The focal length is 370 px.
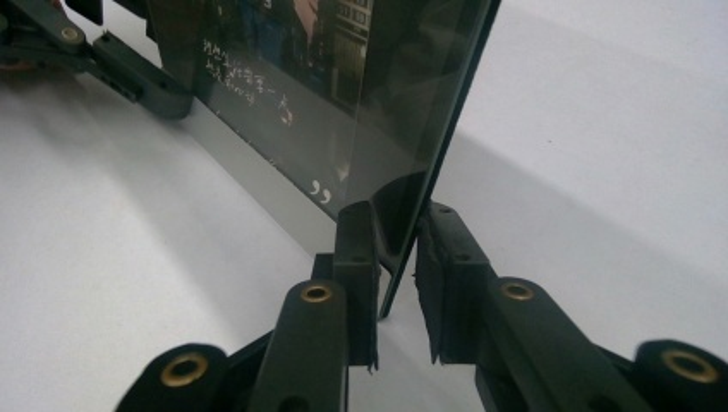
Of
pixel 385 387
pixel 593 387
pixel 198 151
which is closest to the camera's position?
pixel 593 387

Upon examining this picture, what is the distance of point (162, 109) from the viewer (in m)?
0.172

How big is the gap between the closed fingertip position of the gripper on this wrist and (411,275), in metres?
0.037

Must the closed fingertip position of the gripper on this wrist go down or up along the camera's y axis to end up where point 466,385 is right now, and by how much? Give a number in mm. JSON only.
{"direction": "down", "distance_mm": 51}

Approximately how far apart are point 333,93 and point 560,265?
0.112 m

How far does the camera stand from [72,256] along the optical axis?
150mm

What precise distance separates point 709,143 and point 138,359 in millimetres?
266

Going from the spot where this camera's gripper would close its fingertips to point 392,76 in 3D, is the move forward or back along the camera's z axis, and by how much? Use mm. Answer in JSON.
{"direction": "back", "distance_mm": 39}

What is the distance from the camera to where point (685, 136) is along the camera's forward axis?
18.5 centimetres

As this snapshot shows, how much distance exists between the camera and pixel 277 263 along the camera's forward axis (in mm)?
146

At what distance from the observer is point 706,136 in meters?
0.184

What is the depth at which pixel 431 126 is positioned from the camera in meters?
0.071

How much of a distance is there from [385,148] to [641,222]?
13.5 cm

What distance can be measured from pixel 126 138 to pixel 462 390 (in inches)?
7.66

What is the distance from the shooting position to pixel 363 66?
0.079 metres

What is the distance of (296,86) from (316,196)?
1.43 inches

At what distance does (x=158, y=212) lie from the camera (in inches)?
6.40

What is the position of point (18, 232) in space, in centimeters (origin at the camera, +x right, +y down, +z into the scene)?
(-14.7, 1.1, 15.7)

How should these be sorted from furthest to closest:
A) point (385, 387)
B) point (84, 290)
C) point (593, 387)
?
point (84, 290) > point (385, 387) > point (593, 387)

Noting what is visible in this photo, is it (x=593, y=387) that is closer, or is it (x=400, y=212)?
(x=593, y=387)

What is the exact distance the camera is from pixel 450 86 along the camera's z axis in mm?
65

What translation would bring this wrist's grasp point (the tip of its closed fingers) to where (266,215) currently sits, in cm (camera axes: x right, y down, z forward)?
(-5.0, -0.2, 4.8)

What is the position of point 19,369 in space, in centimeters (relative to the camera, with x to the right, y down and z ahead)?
(-11.5, 5.5, 12.4)

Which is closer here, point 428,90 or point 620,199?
point 428,90

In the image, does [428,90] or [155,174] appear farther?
[155,174]

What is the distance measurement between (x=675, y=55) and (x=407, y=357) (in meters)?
0.247

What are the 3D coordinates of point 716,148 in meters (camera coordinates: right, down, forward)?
(0.171, -0.028, 0.180)
